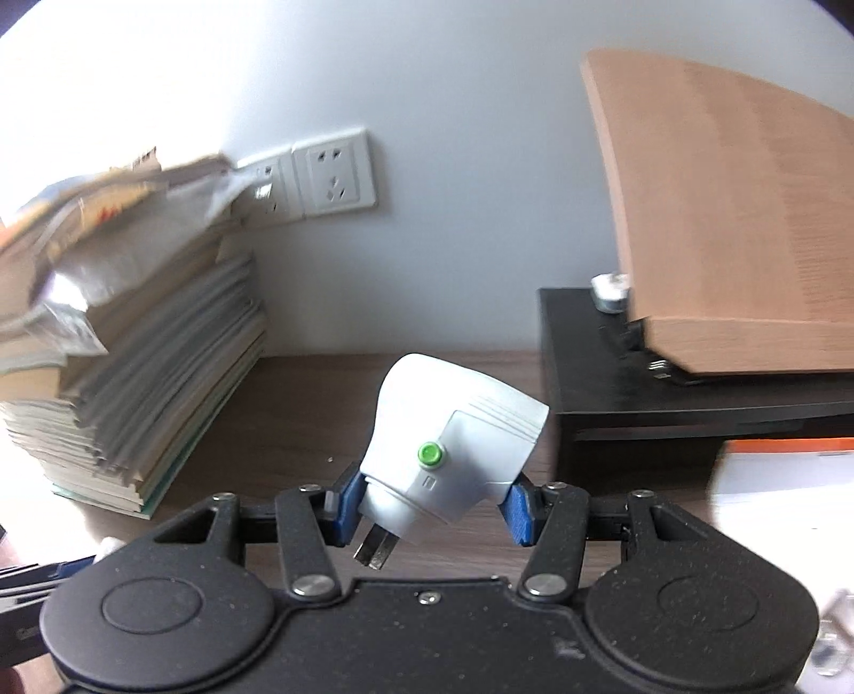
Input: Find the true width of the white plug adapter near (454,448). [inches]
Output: Approximately 1.8 inches.
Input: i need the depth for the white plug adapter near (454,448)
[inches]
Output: Approximately 4.5 inches.
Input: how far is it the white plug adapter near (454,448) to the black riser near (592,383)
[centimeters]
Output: Approximately 15.4 centimeters.
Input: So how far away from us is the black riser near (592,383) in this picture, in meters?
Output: Approximately 0.234 meters.
